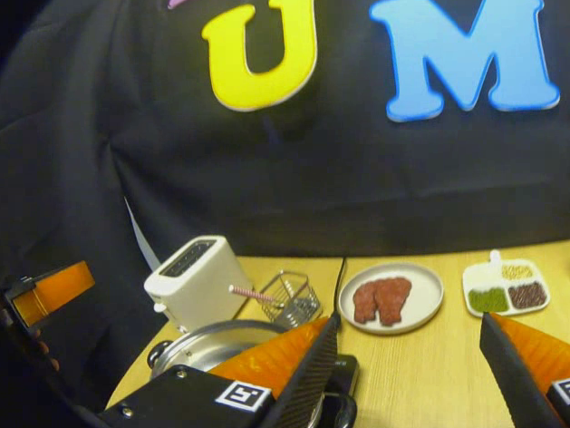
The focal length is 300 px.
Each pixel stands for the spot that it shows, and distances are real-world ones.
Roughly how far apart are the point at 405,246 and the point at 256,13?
689mm

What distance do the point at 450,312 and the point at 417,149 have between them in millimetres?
345

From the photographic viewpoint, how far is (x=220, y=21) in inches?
21.66

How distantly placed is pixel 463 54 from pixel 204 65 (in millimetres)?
586

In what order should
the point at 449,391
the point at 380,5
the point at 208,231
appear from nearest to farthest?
1. the point at 449,391
2. the point at 380,5
3. the point at 208,231

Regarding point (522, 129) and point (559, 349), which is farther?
point (522, 129)

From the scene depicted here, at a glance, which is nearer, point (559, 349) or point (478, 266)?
point (559, 349)

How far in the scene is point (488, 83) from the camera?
1.188 feet

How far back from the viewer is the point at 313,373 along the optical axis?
0.348 feet

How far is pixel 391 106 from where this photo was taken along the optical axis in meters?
0.470

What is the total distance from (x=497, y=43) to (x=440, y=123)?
20.8 centimetres

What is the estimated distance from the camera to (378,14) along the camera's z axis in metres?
0.398

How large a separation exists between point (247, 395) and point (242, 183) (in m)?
0.666

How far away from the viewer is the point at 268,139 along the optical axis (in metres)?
0.627

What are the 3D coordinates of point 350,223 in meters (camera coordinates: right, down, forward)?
(0.143, 0.024, 0.627)

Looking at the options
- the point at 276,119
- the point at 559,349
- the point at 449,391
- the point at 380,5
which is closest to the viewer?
the point at 559,349

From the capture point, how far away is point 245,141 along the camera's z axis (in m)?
0.660

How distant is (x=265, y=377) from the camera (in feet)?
0.314

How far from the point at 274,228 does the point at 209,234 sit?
0.248 m

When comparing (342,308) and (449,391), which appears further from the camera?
(342,308)

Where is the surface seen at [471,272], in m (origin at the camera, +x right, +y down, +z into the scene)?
(0.340, 0.133, 0.451)

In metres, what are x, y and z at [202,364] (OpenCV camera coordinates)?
(-0.155, 0.254, 0.388)

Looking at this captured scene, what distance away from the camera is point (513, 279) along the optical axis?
0.384 meters
